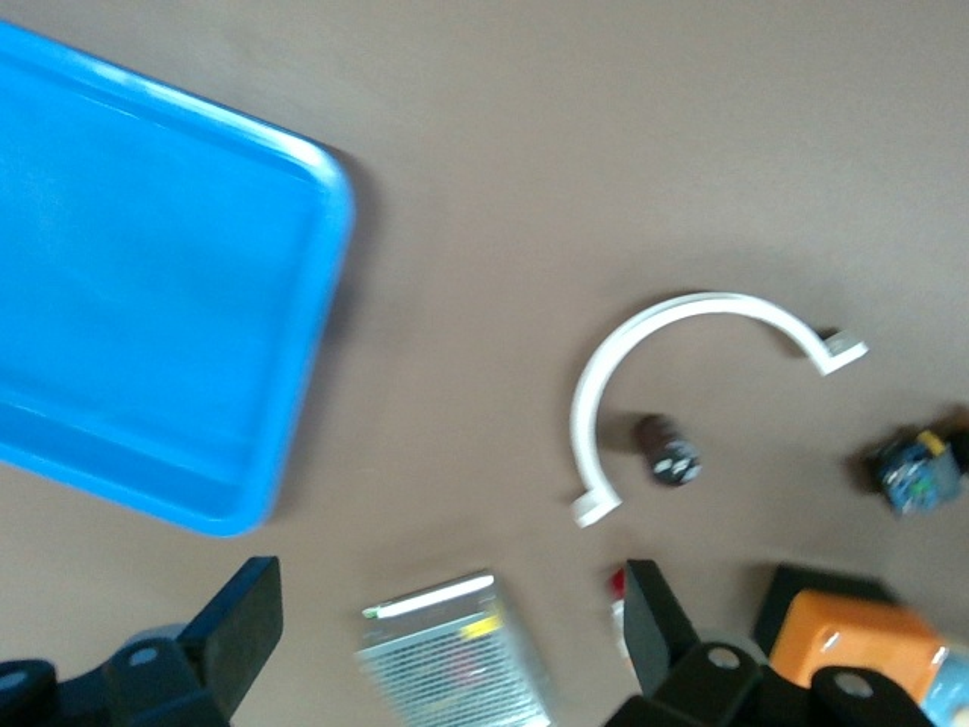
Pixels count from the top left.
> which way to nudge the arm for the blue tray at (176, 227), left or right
Left.
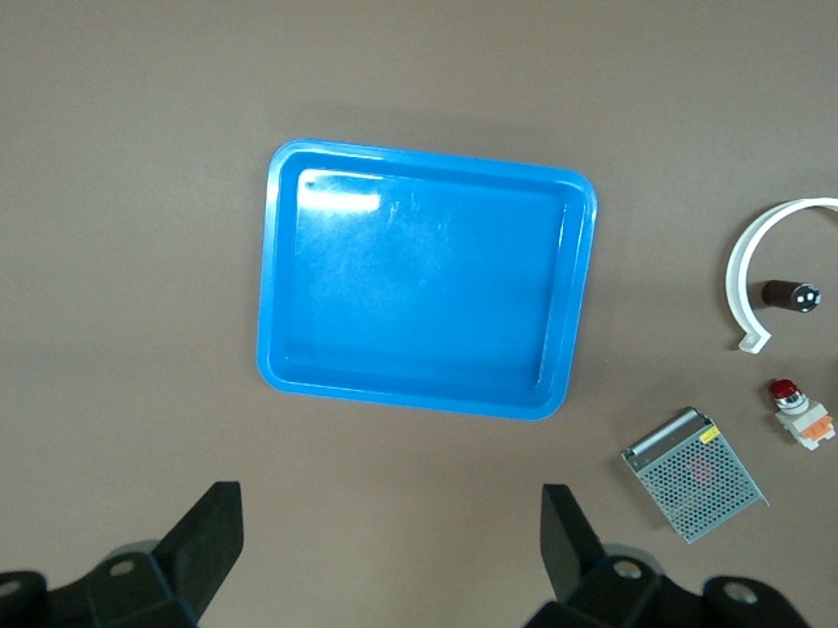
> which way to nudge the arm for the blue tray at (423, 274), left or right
Right.
